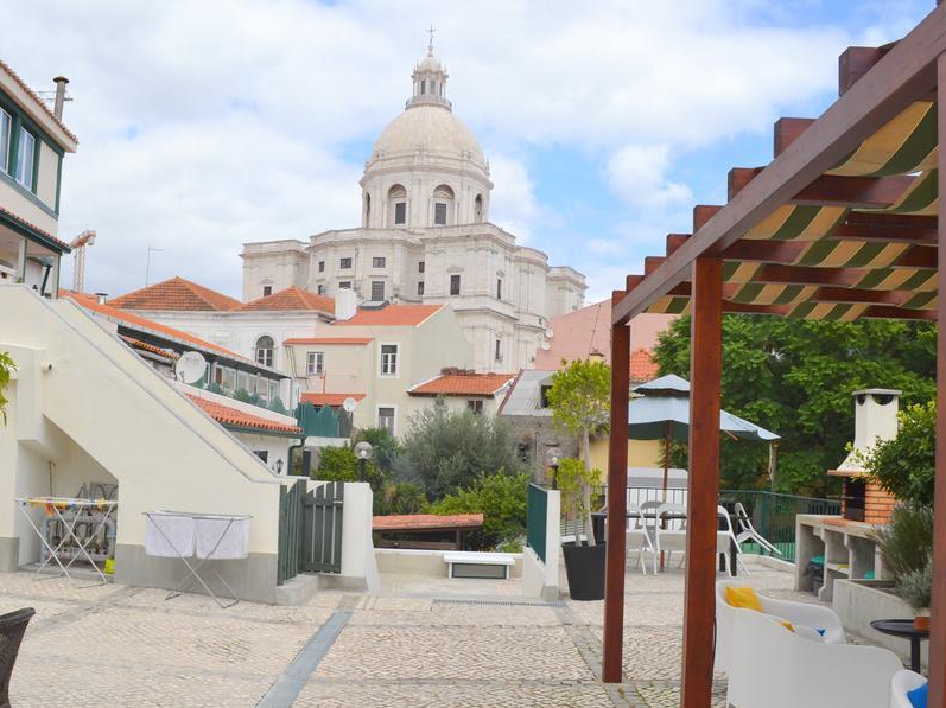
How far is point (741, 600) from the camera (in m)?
6.598
